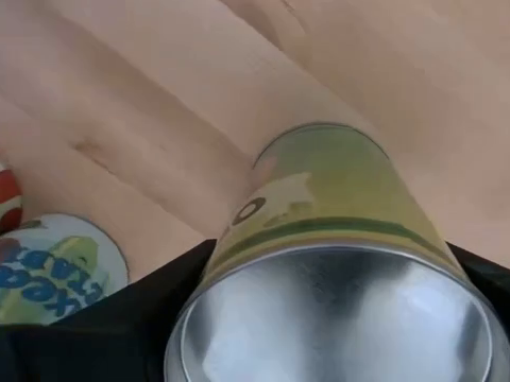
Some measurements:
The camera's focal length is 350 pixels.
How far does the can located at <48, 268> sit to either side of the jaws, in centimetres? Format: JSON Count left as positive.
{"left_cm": 11.4}

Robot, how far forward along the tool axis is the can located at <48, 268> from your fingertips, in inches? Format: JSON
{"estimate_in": 1.1}

